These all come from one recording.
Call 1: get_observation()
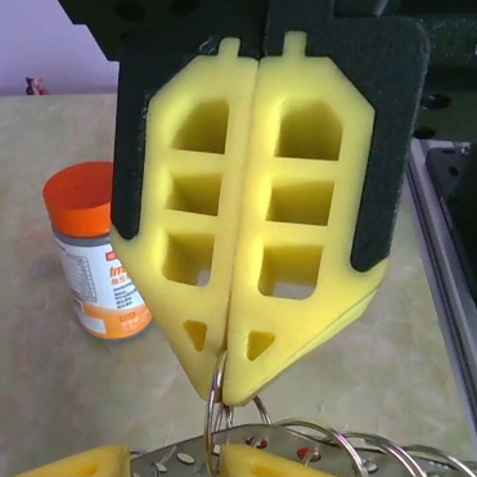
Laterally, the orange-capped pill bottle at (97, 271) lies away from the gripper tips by 4.6 cm to the left.
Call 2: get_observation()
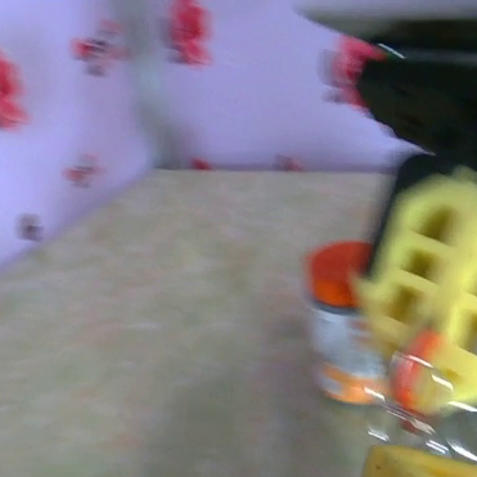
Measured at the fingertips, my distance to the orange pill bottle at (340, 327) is 25.4 cm.
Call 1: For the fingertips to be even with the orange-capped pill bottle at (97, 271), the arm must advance 19.0 cm.
